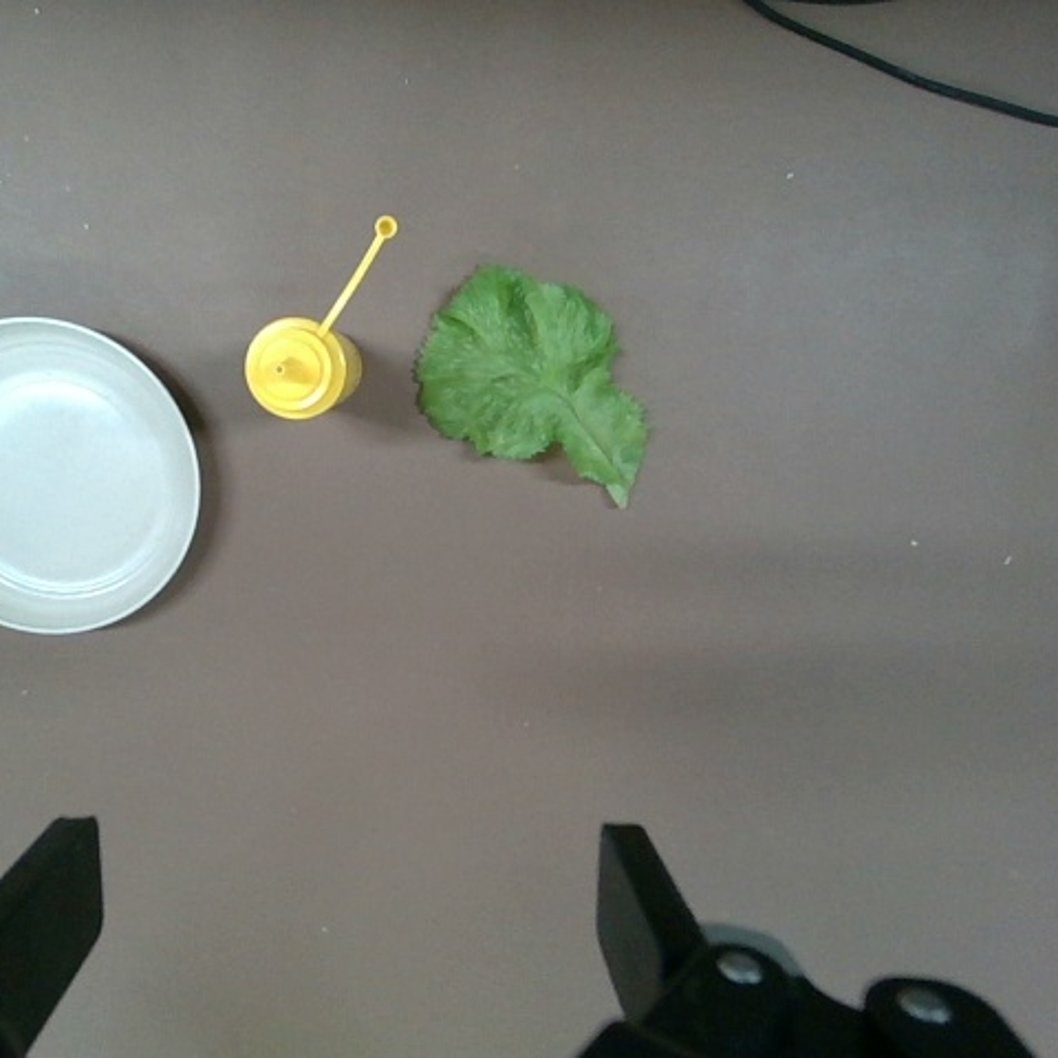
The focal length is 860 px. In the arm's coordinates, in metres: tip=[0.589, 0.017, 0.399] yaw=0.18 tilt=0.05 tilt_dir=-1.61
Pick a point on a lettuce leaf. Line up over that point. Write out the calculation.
Lettuce leaf: at (519, 353)
Going straight down, the gripper lands at: (396, 526)
Gap right in the picture ≈ 0.078 m
Gap up in the picture ≈ 0.109 m
Picture right, in the arm's axes = (cos(yaw), sin(yaw)) = (cos(0.18), sin(0.18)) = (0.984, 0.179)
Picture up, in the arm's axes = (-sin(yaw), cos(yaw)) = (-0.179, 0.984)
Move = gap right × picture right + gap up × picture up = 0.078 × (0.984, 0.179) + 0.109 × (-0.179, 0.984) = (0.057, 0.121) m
Goal = tip + move = (0.589, 0.017) + (0.057, 0.121) = (0.646, 0.138) m
Length of the move = √(0.057² + 0.121²) = 0.134 m
Lined up before the move (within 0.02 m)? 0.134 ≥ 0.02, so no
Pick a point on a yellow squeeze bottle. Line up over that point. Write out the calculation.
Yellow squeeze bottle: at (303, 364)
Going straight down, the gripper lands at: (396, 526)
Gap right in the picture ≈ -0.038 m
Gap up in the picture ≈ 0.099 m
Picture right, in the arm's axes = (cos(yaw), sin(yaw)) = (cos(0.18), sin(0.18)) = (0.984, 0.179)
Picture up, in the arm's axes = (-sin(yaw), cos(yaw)) = (-0.179, 0.984)
Move = gap right × picture right + gap up × picture up = -0.038 × (0.984, 0.179) + 0.099 × (-0.179, 0.984) = (-0.055, 0.091) m
Goal = tip + move = (0.589, 0.017) + (-0.055, 0.091) = (0.534, 0.108) m
Length of the move = √((-0.055)² + 0.091²) = 0.106 m
Lined up before the move (within 0.02 m)? 0.106 ≥ 0.02, so no
